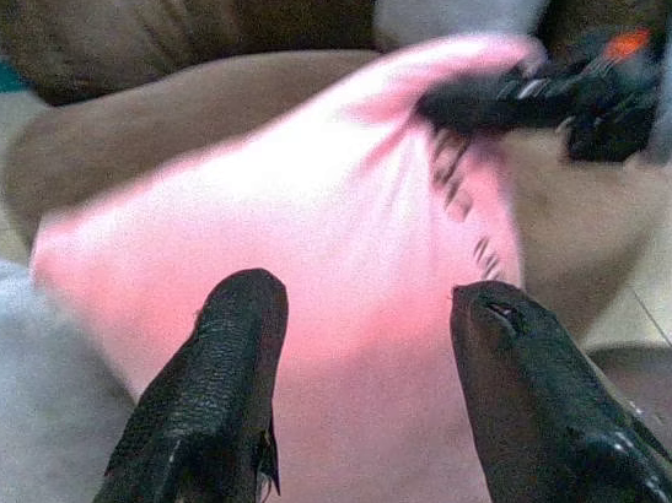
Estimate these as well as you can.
Estimate the camera's range to the spot at pixel (500, 26).
(A) 50.9 cm
(B) 73.9 cm
(C) 24.2 cm
(D) 35.1 cm
(A) 50.9 cm
Looking at this photo, what's the depth of the spot at pixel (7, 378)?
(A) 113.0 cm
(B) 20.5 cm
(C) 64.0 cm
(D) 36.2 cm
(D) 36.2 cm
Of the two, the spot at pixel (47, 326) and the spot at pixel (336, 266), which one is farther back?
(A) the spot at pixel (336, 266)
(B) the spot at pixel (47, 326)
(B) the spot at pixel (47, 326)
